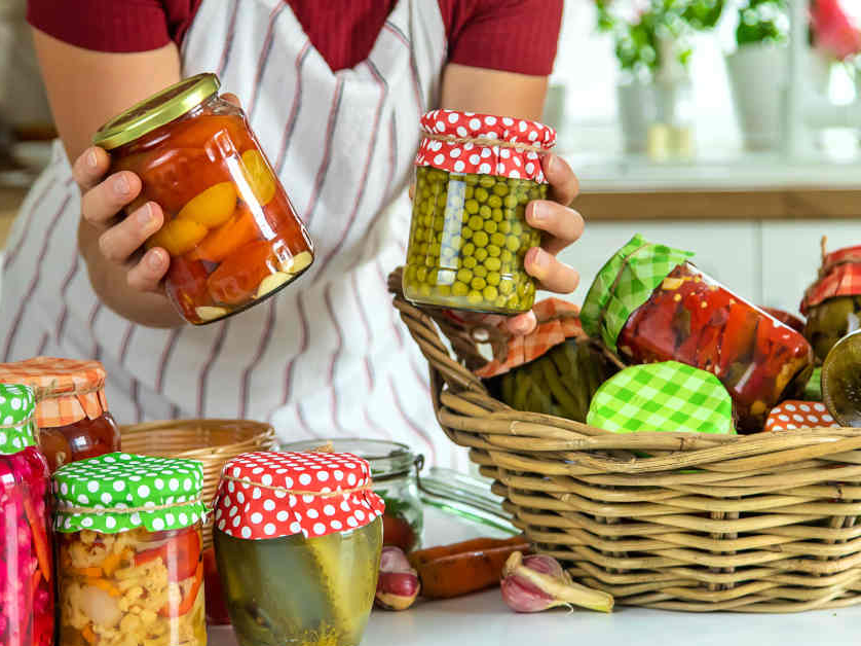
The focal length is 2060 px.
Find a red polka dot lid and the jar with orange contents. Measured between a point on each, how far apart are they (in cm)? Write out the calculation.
Red polka dot lid: pixel (295, 495), depth ≈ 112.6 cm
Jar with orange contents: pixel (210, 200), depth ≈ 122.9 cm
Difference across the image ≈ 17.8 cm
Depth difference = 122.9 - 112.6 = 10.3 cm
Total distance = √(difference across the image² + depth difference²) = √(17.8² + 10.3²) = 20.6 cm
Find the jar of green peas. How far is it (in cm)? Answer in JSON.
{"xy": [474, 210], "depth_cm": 123.0}
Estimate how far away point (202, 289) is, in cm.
125.3
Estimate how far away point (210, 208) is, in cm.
123.1
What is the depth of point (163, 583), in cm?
110.3
